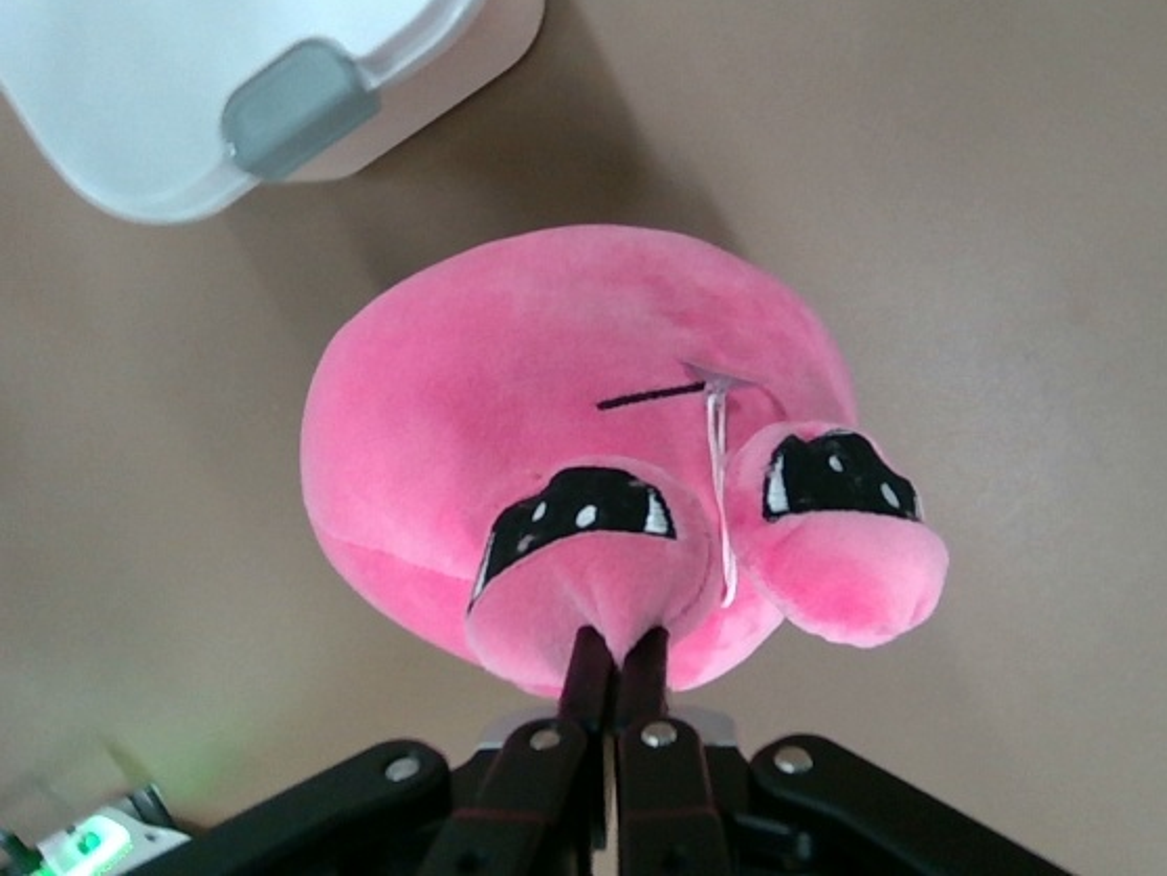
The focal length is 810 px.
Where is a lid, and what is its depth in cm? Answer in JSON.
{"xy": [206, 28], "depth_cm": 32.7}
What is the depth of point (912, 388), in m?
0.46
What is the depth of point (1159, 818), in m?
0.48
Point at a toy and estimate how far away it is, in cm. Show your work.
Location: (579, 426)
Edges: (316, 528), (853, 404)
Size in pixels = √((853 - 316)² + (528 - 404)²) = 551 px
Physical size ≈ 16.5 cm
Distance = focal length × physical size / size in pixels = 810 × 16.5 / 551 = 24.3 cm
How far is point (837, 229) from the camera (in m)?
0.46
